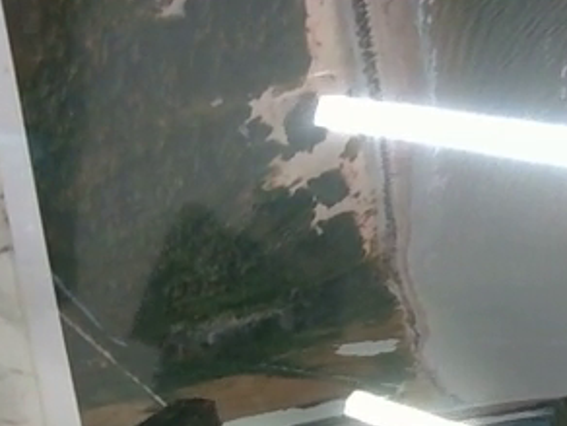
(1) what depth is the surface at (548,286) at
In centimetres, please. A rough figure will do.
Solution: Close to 19 centimetres.
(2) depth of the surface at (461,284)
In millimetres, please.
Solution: Roughly 201 millimetres from the viewpoint.
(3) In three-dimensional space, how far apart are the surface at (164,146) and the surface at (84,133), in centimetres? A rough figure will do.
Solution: Somewhere around 4 centimetres.
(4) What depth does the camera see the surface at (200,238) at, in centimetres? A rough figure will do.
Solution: Estimated at 25 centimetres.
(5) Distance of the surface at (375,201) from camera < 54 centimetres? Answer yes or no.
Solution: yes
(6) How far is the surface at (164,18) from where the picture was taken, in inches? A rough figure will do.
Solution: It's roughly 10 inches from the lens.
